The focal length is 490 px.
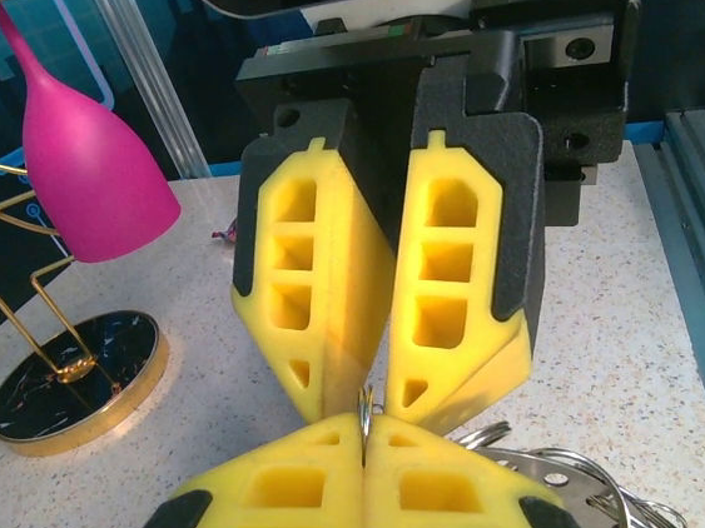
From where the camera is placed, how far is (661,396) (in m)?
0.301

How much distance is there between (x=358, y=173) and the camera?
119 mm

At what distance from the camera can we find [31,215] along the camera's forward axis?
62.2cm

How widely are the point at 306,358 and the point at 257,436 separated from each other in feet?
0.918

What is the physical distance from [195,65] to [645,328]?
2.323ft

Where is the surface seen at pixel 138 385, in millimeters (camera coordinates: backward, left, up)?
(-412, 181, -103)

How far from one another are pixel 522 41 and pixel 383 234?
0.189 ft

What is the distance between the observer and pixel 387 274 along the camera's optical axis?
139 millimetres

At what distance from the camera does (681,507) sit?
0.820ft

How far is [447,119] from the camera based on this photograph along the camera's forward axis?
0.324 ft

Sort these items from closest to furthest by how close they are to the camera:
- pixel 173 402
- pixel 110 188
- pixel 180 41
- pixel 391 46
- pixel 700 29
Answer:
pixel 391 46 < pixel 110 188 < pixel 173 402 < pixel 700 29 < pixel 180 41

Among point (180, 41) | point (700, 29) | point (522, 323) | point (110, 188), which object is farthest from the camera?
point (180, 41)

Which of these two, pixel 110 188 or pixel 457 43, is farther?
pixel 110 188

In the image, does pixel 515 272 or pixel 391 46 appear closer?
pixel 515 272

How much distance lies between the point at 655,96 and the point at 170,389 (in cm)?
63.4

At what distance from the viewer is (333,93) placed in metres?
0.120

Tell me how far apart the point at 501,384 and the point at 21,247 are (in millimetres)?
685

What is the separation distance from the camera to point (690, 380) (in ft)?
0.998

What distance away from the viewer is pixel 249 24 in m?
0.690

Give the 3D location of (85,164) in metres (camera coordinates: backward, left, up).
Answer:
(-0.303, 0.166, 0.062)

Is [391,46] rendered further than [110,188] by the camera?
No

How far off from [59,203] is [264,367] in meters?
0.197

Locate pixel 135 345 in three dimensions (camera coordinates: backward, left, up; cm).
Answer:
(-44.8, 19.9, -7.5)
